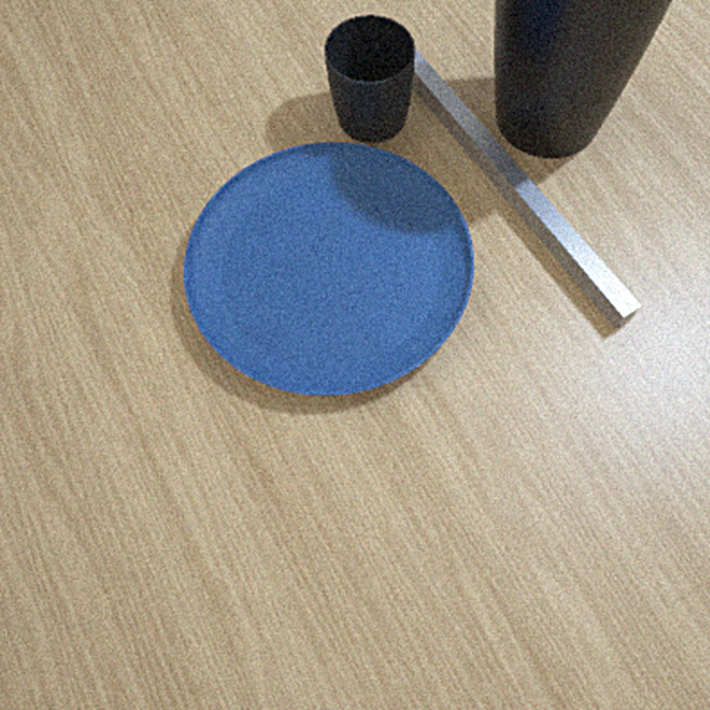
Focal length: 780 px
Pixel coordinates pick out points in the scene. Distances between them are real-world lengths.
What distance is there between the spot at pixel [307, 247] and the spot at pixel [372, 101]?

around 9cm

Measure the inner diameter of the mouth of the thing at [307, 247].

around 15cm

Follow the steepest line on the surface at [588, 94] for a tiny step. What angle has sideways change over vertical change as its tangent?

around 6 deg

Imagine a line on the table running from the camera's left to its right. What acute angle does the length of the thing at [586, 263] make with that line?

around 58 deg

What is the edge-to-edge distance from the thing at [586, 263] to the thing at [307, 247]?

around 3cm

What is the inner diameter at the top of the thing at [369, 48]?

around 5cm

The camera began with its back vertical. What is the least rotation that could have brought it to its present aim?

around 67 deg

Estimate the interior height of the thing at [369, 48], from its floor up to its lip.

around 5cm

